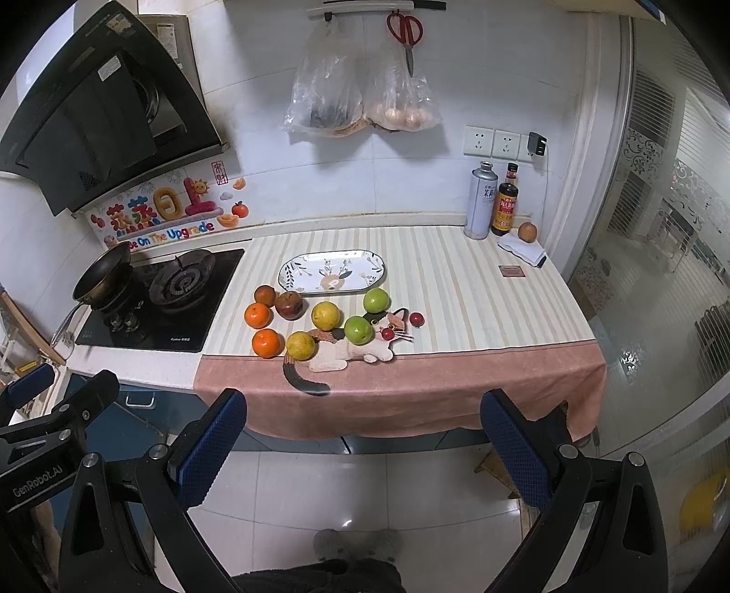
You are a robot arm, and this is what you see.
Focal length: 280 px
* **camera-to-surface at (555, 140) distance:** 601 mm.
* **the surface at (575, 229) camera depth:** 696 mm.
* **the surface at (492, 312) camera distance:** 627 mm.
